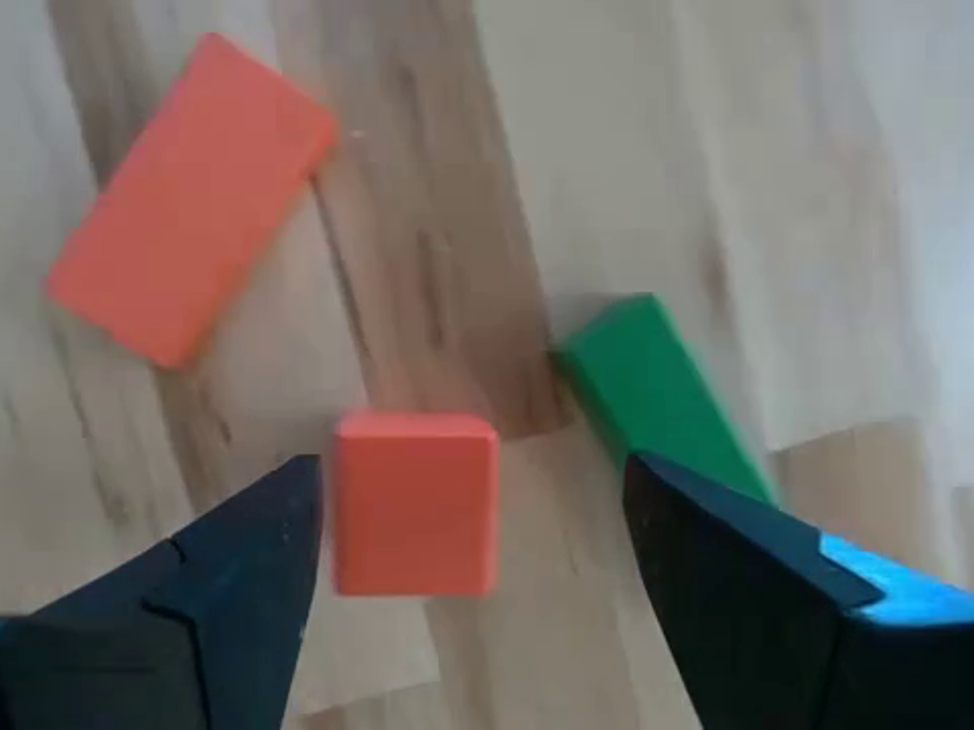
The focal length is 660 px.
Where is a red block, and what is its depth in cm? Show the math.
Position in the image: (412, 457)
Edge pixels: (335, 504), (496, 504)
Span in the image = 496 - 335 = 161 px
Physical span ≈ 3.0 cm
Depth = focal length * physical span / span in the image = 660 * 3.0 / 161 = 12.3 cm
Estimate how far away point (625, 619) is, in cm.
16.0
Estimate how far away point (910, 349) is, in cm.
16.1
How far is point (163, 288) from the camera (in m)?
0.130
